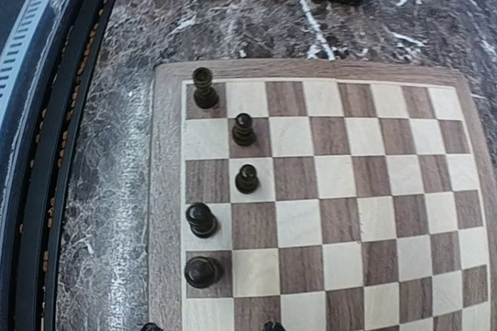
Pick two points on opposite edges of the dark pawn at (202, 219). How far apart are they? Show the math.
True size ~ 1.3 cm
Opposite edges: (190, 226), (213, 214)
Apparent size = sqrt((213 - 190)**2 + (226 - 214)**2) = 26 px
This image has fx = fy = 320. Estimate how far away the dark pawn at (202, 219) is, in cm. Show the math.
Depth = focal length * true size / apparent size = 320 * 1.3 / 26 = 16.0 cm
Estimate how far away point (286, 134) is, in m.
0.216
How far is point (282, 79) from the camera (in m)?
0.228
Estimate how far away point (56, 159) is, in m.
0.248
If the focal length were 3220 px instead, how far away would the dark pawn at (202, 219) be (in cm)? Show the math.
Depth = focal length * true size / apparent size = 3220 * 1.3 / 26 = 161.0 cm
